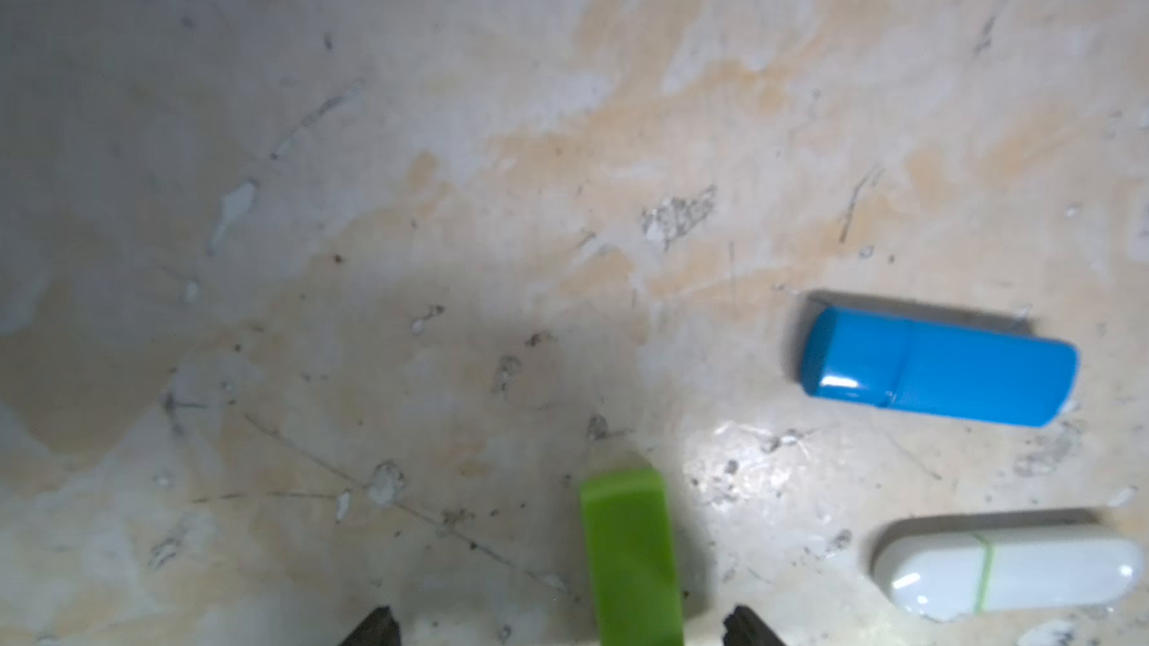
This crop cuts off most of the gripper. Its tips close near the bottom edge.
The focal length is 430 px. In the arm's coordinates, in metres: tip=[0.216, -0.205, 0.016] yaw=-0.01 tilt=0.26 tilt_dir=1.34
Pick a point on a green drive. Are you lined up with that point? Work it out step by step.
Green drive: at (635, 595)
Going straight down, the gripper lands at: (577, 607)
Gap right in the image: about 0.011 m
Gap up in the image: about 0.012 m
Image right, in the arm's axes = (cos(yaw), sin(yaw)) = (cos(-0.01), sin(-0.01)) = (1.000, -0.010)
Image up, in the arm's axes = (-sin(yaw), cos(yaw)) = (0.010, 1.000)
Move = gap right * image right + gap up * image up = 0.011 * (1.000, -0.010) + 0.012 * (0.010, 1.000) = (0.011, 0.012) m
Goal = tip + move = (0.216, -0.205) + (0.011, 0.012) = (0.227, -0.193) m
Distance to move = sqrt(0.011^2 + 0.012^2) = 0.016 m
Lined up (within 0.02 m)? 0.016 < 0.02, so yes
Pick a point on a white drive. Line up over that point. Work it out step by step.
White drive: at (1005, 574)
Going straight down, the gripper lands at: (577, 607)
Gap right in the image: about 0.094 m
Gap up in the image: about 0.010 m
Image right, in the arm's axes = (cos(yaw), sin(yaw)) = (cos(-0.01), sin(-0.01)) = (1.000, -0.010)
Image up, in the arm's axes = (-sin(yaw), cos(yaw)) = (0.010, 1.000)
Move = gap right * image right + gap up * image up = 0.094 * (1.000, -0.010) + 0.010 * (0.010, 1.000) = (0.094, 0.009) m
Goal = tip + move = (0.216, -0.205) + (0.094, 0.009) = (0.310, -0.196) m
Distance to move = sqrt(0.094^2 + 0.009^2) = 0.094 m
Lined up before moving (within 0.02 m)? 0.094 >= 0.02, so no
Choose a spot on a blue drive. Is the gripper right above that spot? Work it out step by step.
Blue drive: at (940, 371)
Going straight down, the gripper lands at: (577, 607)
Gap right in the image: about 0.068 m
Gap up in the image: about 0.054 m
Image right, in the arm's axes = (cos(yaw), sin(yaw)) = (cos(-0.01), sin(-0.01)) = (1.000, -0.010)
Image up, in the arm's axes = (-sin(yaw), cos(yaw)) = (0.010, 1.000)
Move = gap right * image right + gap up * image up = 0.068 * (1.000, -0.010) + 0.054 * (0.010, 1.000) = (0.069, 0.053) m
Goal = tip + move = (0.216, -0.205) + (0.069, 0.053) = (0.285, -0.152) m
Distance to move = sqrt(0.069^2 + 0.053^2) = 0.087 m
Lined up (within 0.02 m)? 0.087 >= 0.02, so no
